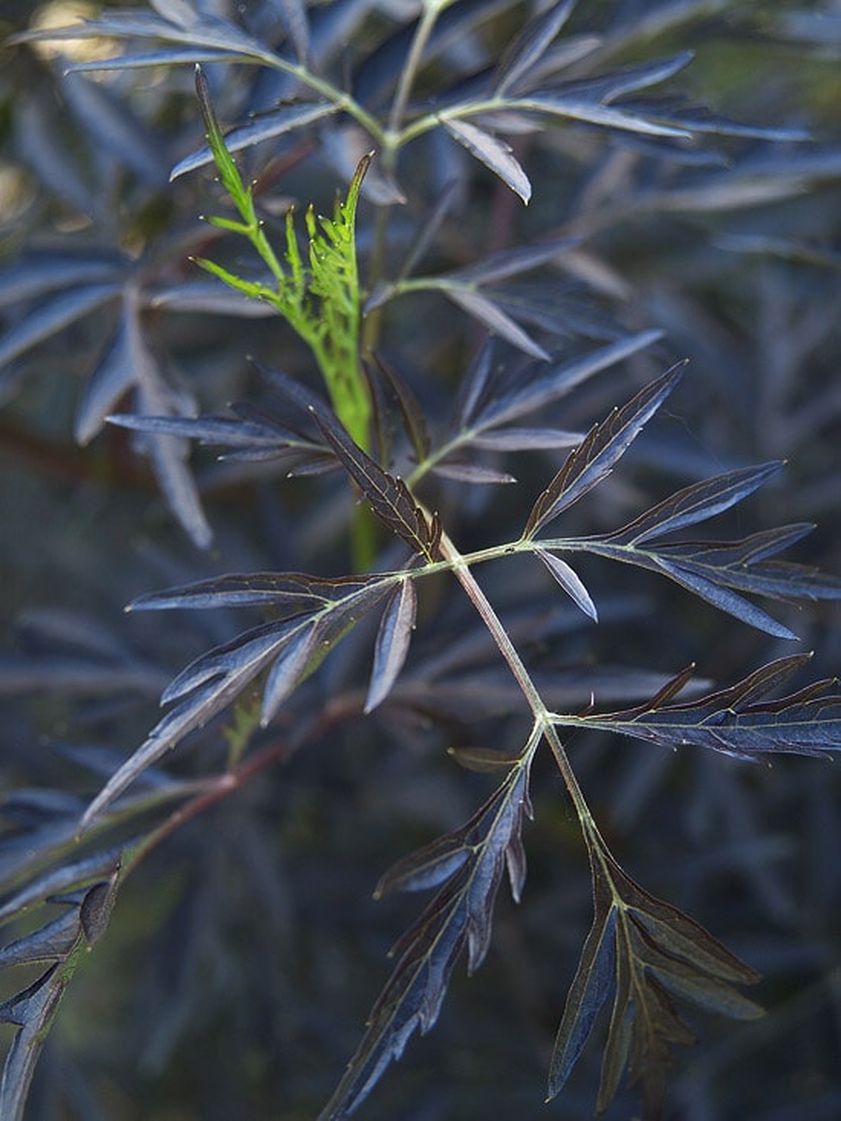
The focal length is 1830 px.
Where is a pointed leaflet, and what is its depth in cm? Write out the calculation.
Pixel: (439, 930)
Opposite edges: (338, 1120), (525, 759)
Span in pixels = √((525 - 338)² + (1120 - 759)²) = 407 px
Physical span ≈ 8.3 cm
Distance = focal length · physical span / span in pixels = 1830 · 8.3 / 407 = 37.3 cm
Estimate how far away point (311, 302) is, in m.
0.412
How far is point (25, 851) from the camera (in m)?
0.431
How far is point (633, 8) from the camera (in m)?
0.530
